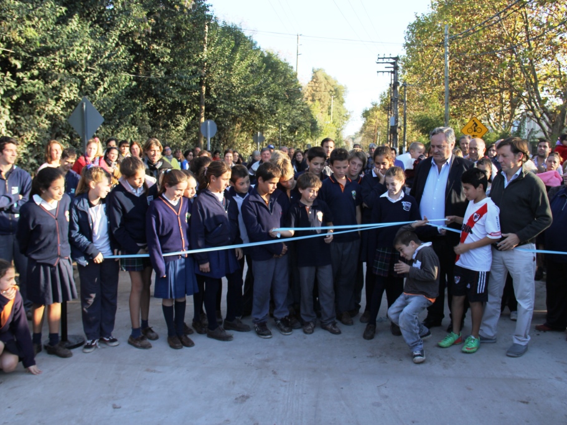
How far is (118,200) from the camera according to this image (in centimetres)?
534

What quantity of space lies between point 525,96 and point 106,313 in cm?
2106

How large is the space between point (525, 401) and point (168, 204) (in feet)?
12.5

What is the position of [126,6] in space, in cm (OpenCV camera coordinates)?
(-589, -774, 1912)

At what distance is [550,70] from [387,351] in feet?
62.8

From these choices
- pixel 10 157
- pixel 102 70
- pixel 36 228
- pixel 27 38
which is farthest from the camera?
pixel 102 70

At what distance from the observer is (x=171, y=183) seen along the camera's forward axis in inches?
209

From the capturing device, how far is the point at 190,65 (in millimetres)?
24902

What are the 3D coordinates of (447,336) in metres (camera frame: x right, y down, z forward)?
(1.76, 1.34, 5.38)

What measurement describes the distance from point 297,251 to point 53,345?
2.74 metres

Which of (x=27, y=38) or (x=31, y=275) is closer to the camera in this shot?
(x=31, y=275)

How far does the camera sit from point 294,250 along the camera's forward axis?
20.2ft

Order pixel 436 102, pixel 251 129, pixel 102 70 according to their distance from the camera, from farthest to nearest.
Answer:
pixel 436 102, pixel 251 129, pixel 102 70

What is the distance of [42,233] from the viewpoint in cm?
495

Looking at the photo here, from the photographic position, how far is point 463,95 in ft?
93.5

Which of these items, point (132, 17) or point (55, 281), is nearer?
point (55, 281)

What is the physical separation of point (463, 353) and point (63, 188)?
4397mm

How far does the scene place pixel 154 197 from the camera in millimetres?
5626

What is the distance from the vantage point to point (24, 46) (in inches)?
583

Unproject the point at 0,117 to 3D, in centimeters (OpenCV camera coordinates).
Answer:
(-782, -263, 1413)

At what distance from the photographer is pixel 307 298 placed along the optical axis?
5866mm

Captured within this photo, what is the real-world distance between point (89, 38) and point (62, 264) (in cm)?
1362

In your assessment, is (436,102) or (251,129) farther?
(436,102)
